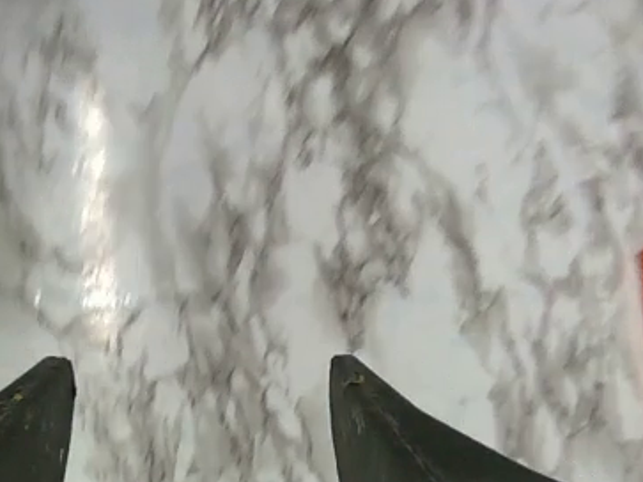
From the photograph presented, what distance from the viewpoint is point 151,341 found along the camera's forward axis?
1.258 ft

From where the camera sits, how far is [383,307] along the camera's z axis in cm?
44.6

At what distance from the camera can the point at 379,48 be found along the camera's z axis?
491 millimetres

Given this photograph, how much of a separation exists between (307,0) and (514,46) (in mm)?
162

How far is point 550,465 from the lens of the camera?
46.8 cm

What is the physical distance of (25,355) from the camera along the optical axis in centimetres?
35.5

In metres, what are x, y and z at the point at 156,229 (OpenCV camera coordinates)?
(-0.096, -0.007, 0.400)

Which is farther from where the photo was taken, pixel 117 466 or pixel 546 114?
pixel 546 114

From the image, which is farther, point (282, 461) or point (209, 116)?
point (209, 116)

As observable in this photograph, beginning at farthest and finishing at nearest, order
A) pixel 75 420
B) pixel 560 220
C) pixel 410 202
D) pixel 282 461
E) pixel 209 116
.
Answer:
1. pixel 560 220
2. pixel 410 202
3. pixel 209 116
4. pixel 282 461
5. pixel 75 420

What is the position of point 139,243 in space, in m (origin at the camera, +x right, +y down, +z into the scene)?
(-0.106, 0.001, 0.394)

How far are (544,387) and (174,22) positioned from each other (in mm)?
339

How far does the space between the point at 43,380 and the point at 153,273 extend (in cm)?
27.3

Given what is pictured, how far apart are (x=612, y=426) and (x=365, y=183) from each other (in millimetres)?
238

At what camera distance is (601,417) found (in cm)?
49.3

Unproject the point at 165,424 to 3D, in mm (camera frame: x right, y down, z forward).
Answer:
(-87, 102, 376)

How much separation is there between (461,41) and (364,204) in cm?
15.1

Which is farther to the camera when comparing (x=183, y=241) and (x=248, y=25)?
(x=248, y=25)

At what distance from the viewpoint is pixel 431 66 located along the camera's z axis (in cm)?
50.4

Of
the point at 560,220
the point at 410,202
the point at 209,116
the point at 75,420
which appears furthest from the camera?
the point at 560,220

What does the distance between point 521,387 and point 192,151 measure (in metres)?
0.26

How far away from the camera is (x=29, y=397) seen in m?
0.11

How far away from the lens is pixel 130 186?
399mm
